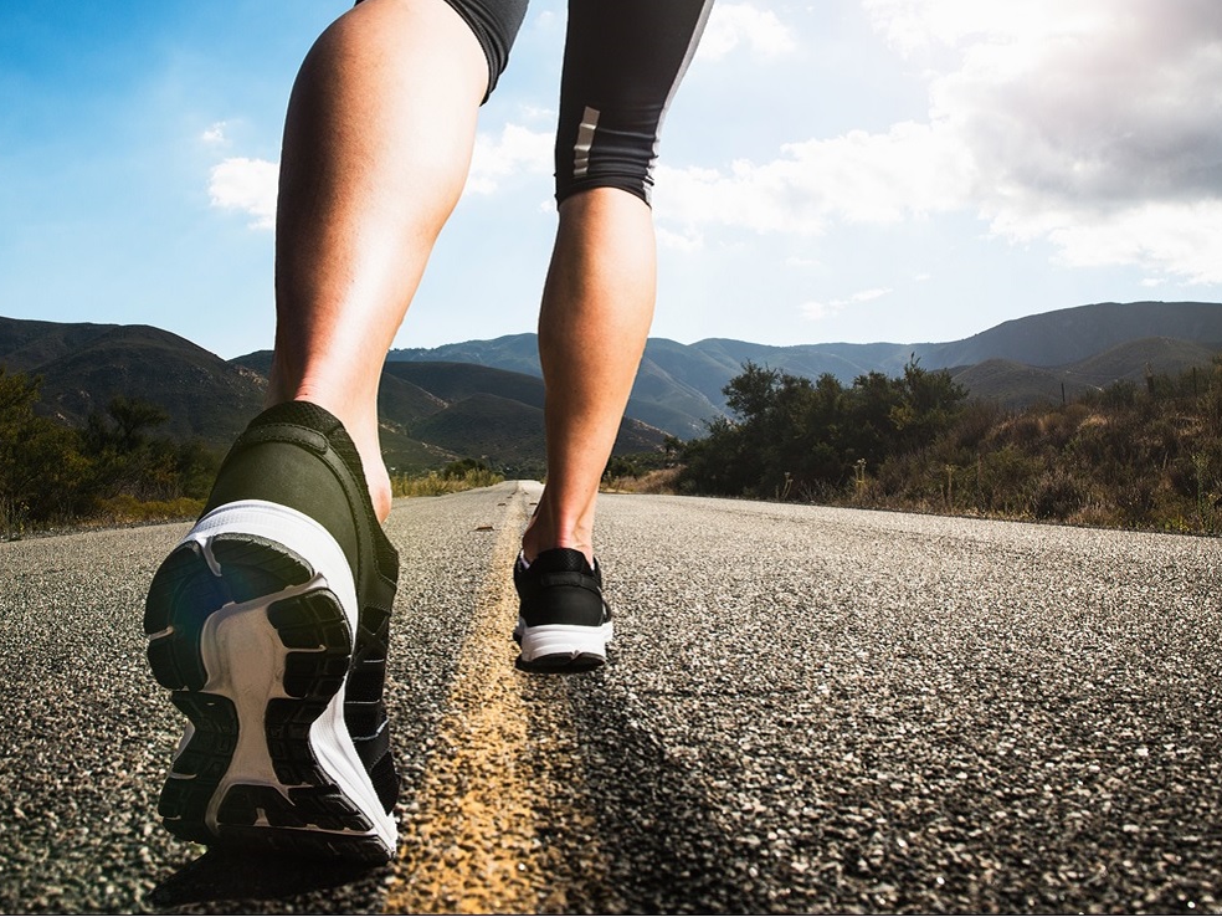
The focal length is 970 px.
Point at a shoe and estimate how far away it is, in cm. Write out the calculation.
Position in the image: (283, 651)
Opposite edges: (278, 849), (283, 405)
Span in pixels = √((283 - 278)² + (849 - 405)²) = 444 px
True span ≈ 25.0 cm
Distance from the camera = focal length × true span / span in pixels = 970 × 25.0 / 444 = 54.6 cm
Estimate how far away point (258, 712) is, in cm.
54.0
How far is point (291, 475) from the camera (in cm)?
56.4
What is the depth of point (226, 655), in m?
0.534
